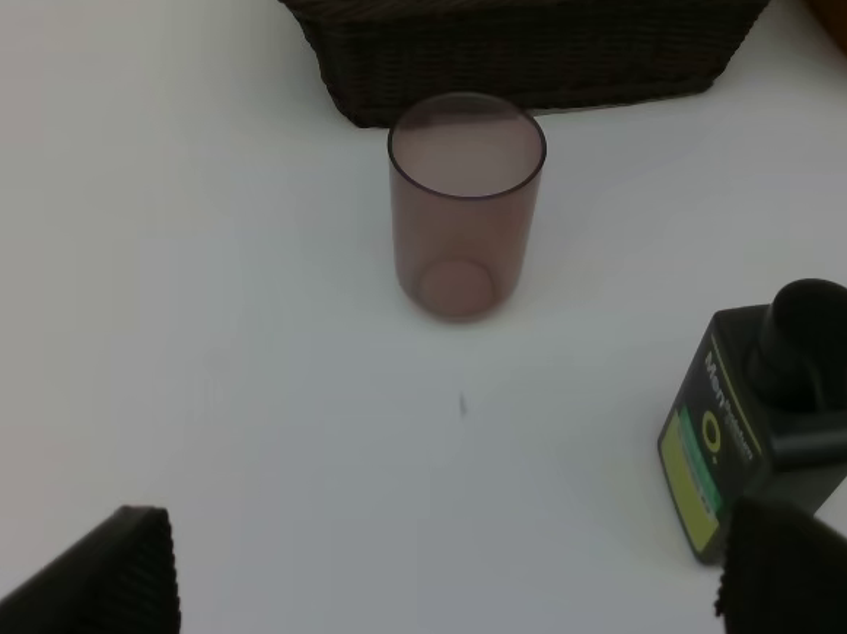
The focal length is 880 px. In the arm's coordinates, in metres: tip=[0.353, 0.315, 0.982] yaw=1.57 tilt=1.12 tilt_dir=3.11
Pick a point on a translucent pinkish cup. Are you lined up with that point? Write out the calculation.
Translucent pinkish cup: pixel (464, 200)
Going straight down, the gripper lands: below the picture
Gap right in the picture ≈ 0.020 m
Gap up in the picture ≈ 0.204 m
Picture right, in the arm's axes = (cos(yaw), sin(yaw)) = (cos(1.57), sin(1.57)) = (0.001, 1.000)
Picture up, in the arm's axes = (-sin(yaw), cos(yaw)) = (-1.000, 0.001)
Move = gap right × picture right + gap up × picture up = 0.020 × (0.001, 1.000) + 0.204 × (-1.000, 0.001) = (-0.204, 0.020) m
Target = tip + move = (0.353, 0.315) + (-0.204, 0.020) = (0.149, 0.335) m
Distance to move = √((-0.204)² + 0.020²) = 0.205 m
Lined up (within 0.02 m)? 0.205 ≥ 0.02, so no
